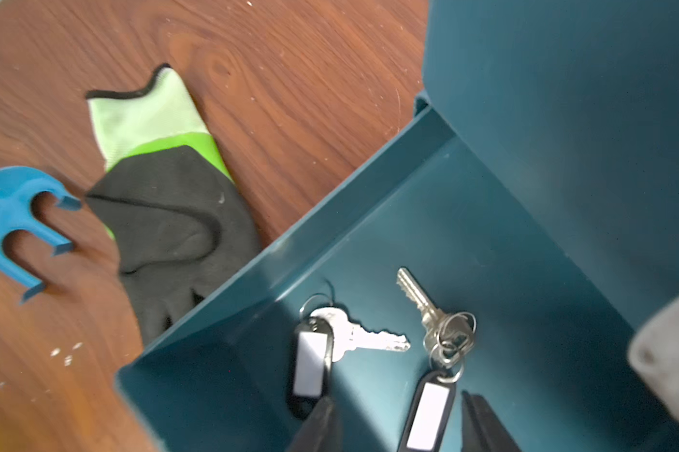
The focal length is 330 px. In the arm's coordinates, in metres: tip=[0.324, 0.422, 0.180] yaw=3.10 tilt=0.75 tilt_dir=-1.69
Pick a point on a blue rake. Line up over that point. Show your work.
Blue rake: pixel (7, 211)
Going straight down, the gripper lands at: (373, 377)
Error right in the image: about -0.279 m
Error up in the image: about 0.103 m
Image right, in the arm's axes = (cos(yaw), sin(yaw)) = (cos(3.10), sin(3.10)) = (-0.999, 0.042)
Image up, in the arm's axes = (-sin(yaw), cos(yaw)) = (-0.042, -0.999)
Move = error right * image right + error up * image up = -0.279 * (-0.999, 0.042) + 0.103 * (-0.042, -0.999) = (0.274, -0.115) m
Goal = tip + move = (0.324, 0.422) + (0.274, -0.115) = (0.598, 0.307) m
Distance to move = sqrt(0.274^2 + (-0.115)^2) = 0.297 m
Lined up to begin with (within 0.02 m)? 0.297 >= 0.02, so no
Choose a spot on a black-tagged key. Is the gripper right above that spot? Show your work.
Black-tagged key: pixel (427, 417)
Going straight down, the gripper lands at: (373, 377)
Error right in the image: about 0.029 m
Error up in the image: about -0.018 m
Image right, in the arm's axes = (cos(yaw), sin(yaw)) = (cos(3.10), sin(3.10)) = (-0.999, 0.042)
Image up, in the arm's axes = (-sin(yaw), cos(yaw)) = (-0.042, -0.999)
Move = error right * image right + error up * image up = 0.029 * (-0.999, 0.042) + (-0.018) * (-0.042, -0.999) = (-0.028, 0.019) m
Goal = tip + move = (0.324, 0.422) + (-0.028, 0.019) = (0.296, 0.441) m
Distance to move = sqrt((-0.028)^2 + 0.019^2) = 0.034 m
Lined up (within 0.02 m)? 0.034 >= 0.02, so no
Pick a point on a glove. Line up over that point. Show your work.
Glove: pixel (172, 221)
Going straight down, the gripper lands at: (373, 377)
Error right in the image: about -0.156 m
Error up in the image: about 0.099 m
Image right, in the arm's axes = (cos(yaw), sin(yaw)) = (cos(3.10), sin(3.10)) = (-0.999, 0.042)
Image up, in the arm's axes = (-sin(yaw), cos(yaw)) = (-0.042, -0.999)
Move = error right * image right + error up * image up = -0.156 * (-0.999, 0.042) + 0.099 * (-0.042, -0.999) = (0.152, -0.105) m
Goal = tip + move = (0.324, 0.422) + (0.152, -0.105) = (0.476, 0.317) m
Distance to move = sqrt(0.152^2 + (-0.105)^2) = 0.185 m
Lined up to begin with (within 0.02 m)? 0.185 >= 0.02, so no
